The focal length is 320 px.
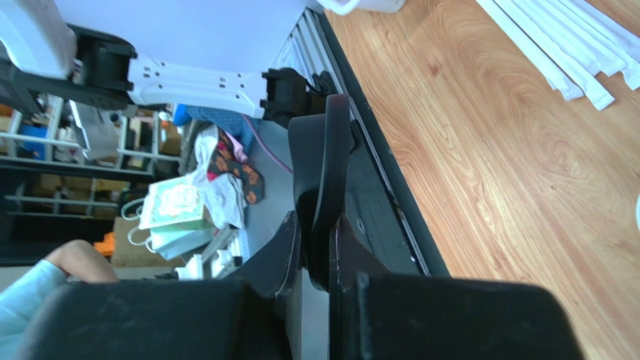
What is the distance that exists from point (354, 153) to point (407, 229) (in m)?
0.17

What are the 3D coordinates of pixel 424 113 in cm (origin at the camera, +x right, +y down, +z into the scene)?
(15.1, -9.1, 44.8)

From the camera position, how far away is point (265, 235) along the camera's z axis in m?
0.78

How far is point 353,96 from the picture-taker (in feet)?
1.90

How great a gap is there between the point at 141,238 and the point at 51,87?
1193 mm

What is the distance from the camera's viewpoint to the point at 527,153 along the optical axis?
1.095 ft

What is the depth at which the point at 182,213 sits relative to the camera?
50.52 inches

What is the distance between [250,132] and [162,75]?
0.42 m

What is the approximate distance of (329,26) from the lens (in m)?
0.67

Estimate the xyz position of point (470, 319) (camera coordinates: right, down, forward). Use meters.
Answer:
(0.015, 0.014, 0.031)

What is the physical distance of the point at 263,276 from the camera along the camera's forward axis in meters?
0.08

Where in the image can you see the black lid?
[324, 157]

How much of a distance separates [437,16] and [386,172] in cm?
23.1

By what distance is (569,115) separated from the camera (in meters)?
0.31

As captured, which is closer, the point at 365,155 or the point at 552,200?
the point at 552,200

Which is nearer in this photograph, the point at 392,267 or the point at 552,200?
the point at 552,200

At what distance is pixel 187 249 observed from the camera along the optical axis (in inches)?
54.48

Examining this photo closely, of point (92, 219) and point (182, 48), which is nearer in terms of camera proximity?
point (182, 48)
